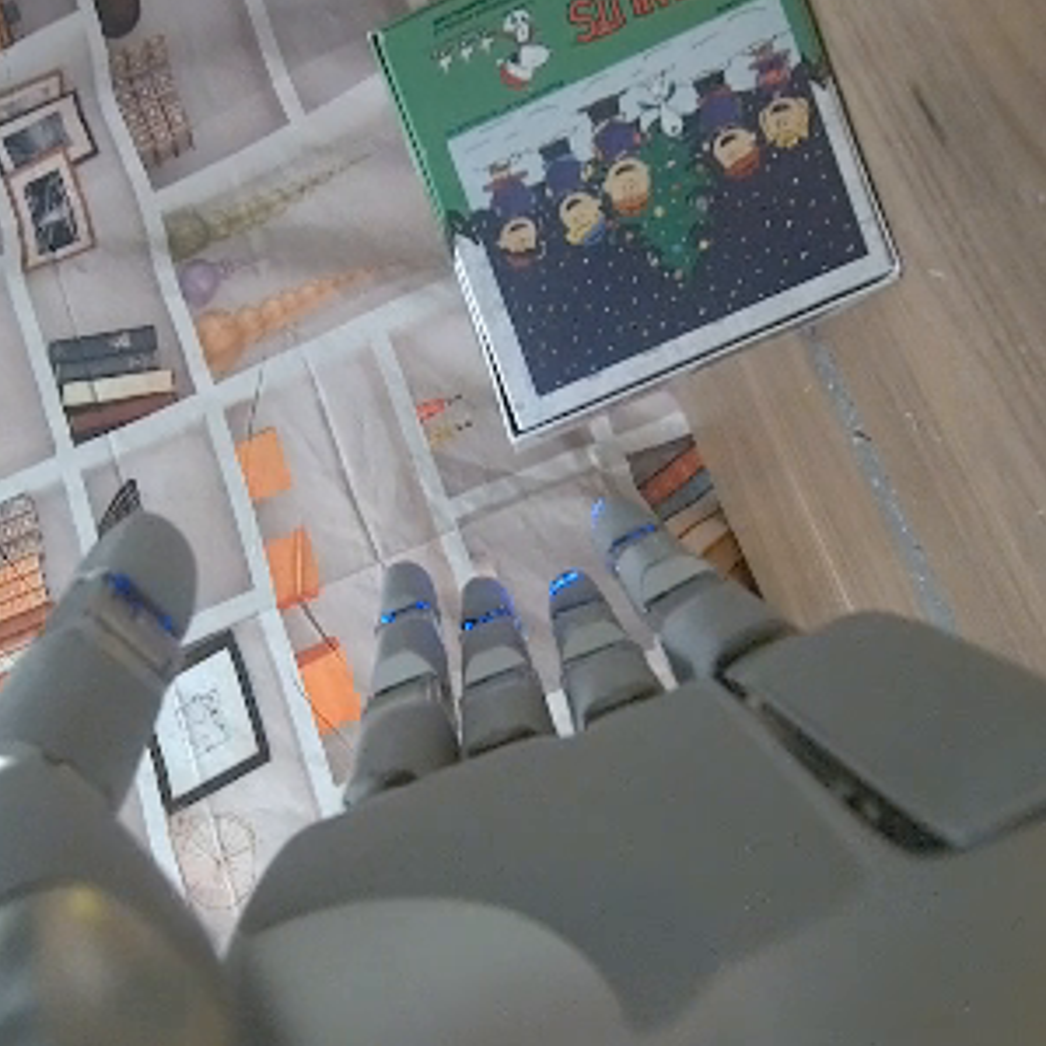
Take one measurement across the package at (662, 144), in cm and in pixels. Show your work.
Actual span ≈ 14.7 cm
Edge pixels: (447, 220), (833, 84)
Apparent span = sqrt((833 - 447)^2 + (220 - 84)^2) = 409 px
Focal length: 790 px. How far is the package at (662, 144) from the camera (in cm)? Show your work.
Depth = focal length * actual span / apparent span = 790 * 14.7 / 409 = 28.4 cm
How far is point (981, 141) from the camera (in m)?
0.23
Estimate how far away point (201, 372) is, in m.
0.70
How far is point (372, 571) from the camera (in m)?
0.63
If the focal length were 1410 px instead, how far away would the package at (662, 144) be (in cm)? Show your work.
Depth = focal length * actual span / apparent span = 1410 * 14.7 / 409 = 50.7 cm
